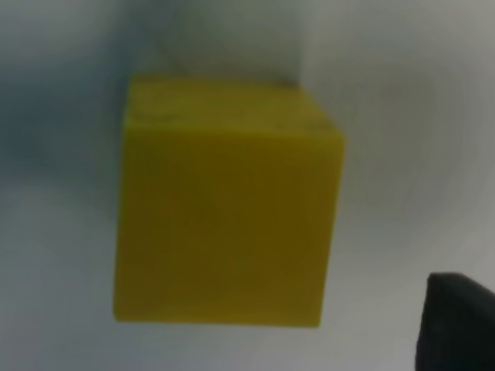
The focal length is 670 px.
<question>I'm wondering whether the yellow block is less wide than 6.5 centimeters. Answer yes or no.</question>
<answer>Yes.</answer>
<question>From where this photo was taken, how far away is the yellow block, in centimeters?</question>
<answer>12 centimeters.</answer>
